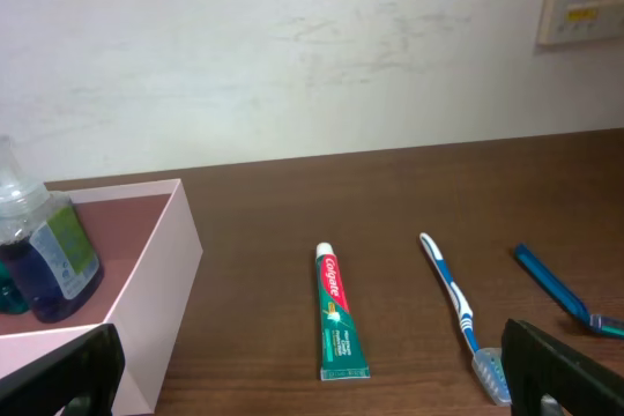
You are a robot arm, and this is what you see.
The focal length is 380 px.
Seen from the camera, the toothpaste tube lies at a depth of 26.9 cm.
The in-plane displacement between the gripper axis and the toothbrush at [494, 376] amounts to 4.5 cm right and 0.1 cm down.
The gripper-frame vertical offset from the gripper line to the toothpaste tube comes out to 14.3 cm down.
